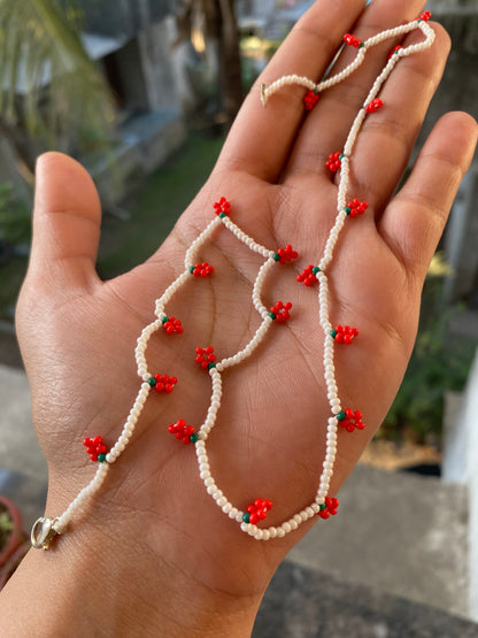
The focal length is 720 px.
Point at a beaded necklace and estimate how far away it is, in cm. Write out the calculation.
Pixel: (270, 315)
Endpoints: (45, 545), (426, 12)
Span in the image = sqrt((426 - 45)^2 + (545 - 12)^2) = 655 px
Actual span: about 18.5 cm
Distance = focal length * actual span / span in the image = 720 * 18.5 / 655 = 20.3 cm
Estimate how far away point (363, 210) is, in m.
0.221
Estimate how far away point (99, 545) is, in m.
0.186
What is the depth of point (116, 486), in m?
0.192
